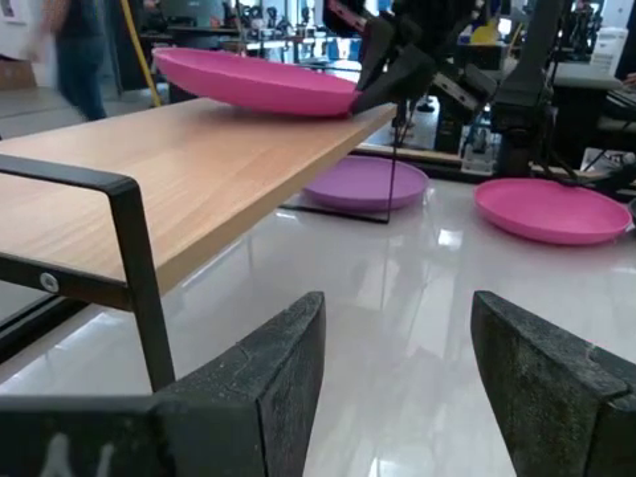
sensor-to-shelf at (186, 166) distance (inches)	10.4
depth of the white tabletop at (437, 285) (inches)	16.5
